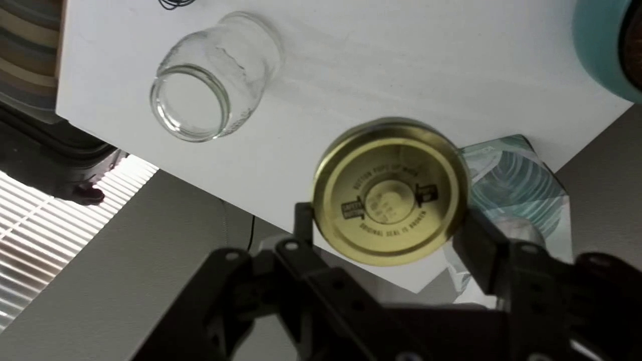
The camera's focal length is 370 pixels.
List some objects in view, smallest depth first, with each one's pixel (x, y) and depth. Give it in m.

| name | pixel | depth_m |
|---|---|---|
| clear glass jar | [209, 83] | 0.269 |
| teal round container | [598, 25] | 0.309 |
| teal tissue box | [509, 180] | 0.355 |
| striped fabric | [29, 35] | 0.500 |
| black plastic object | [60, 160] | 0.808 |
| striped fabric | [40, 233] | 0.844 |

